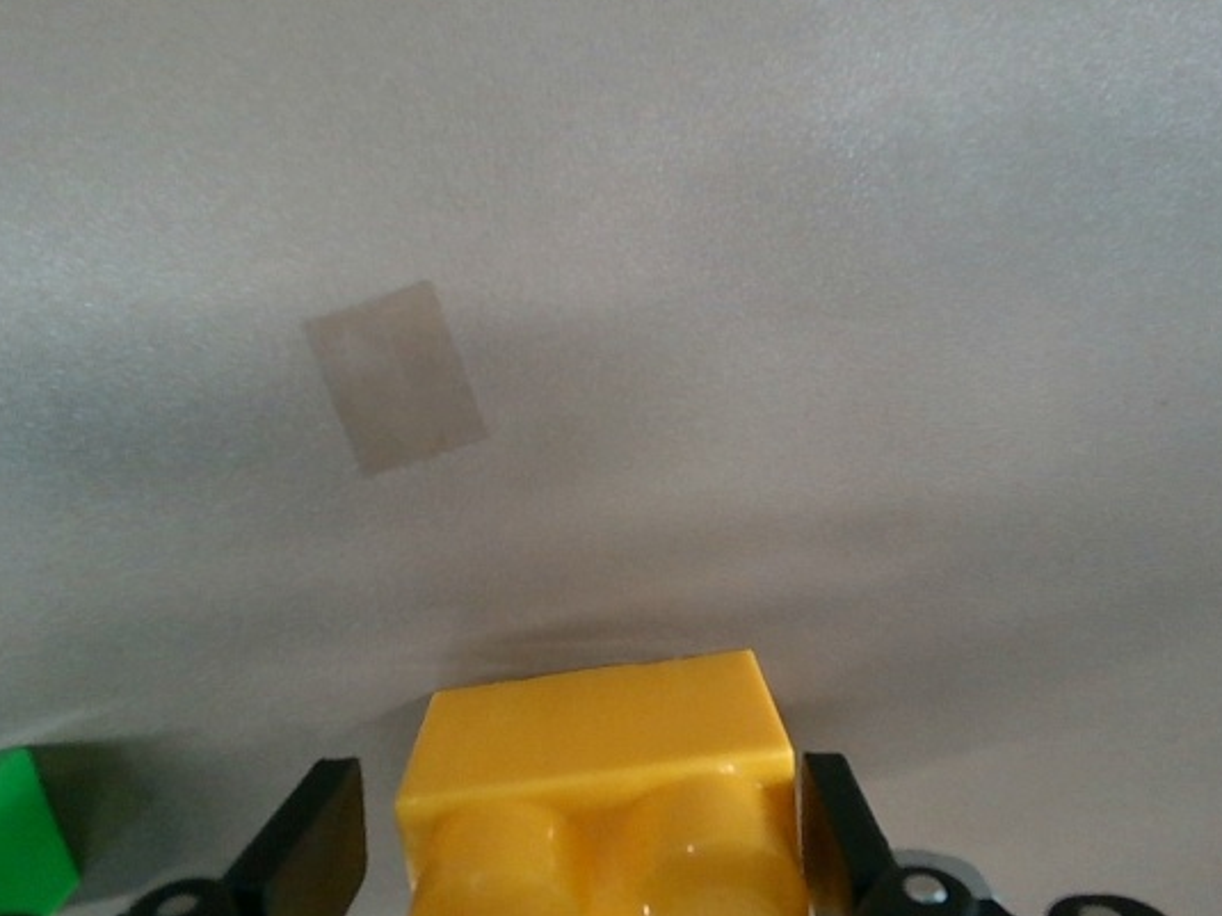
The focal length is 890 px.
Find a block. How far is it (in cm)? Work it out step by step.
Location: (579, 807)
Edge pixels: (402, 840), (794, 816)
Span in the image = √((794 − 402)² + (840 − 816)²) = 393 px
Actual span ≈ 6.2 cm
Depth = focal length × actual span ÷ span in the image = 890 × 6.2 ÷ 393 = 14.0 cm
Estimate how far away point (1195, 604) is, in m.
0.179
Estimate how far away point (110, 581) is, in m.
0.164
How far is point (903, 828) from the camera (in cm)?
18.5
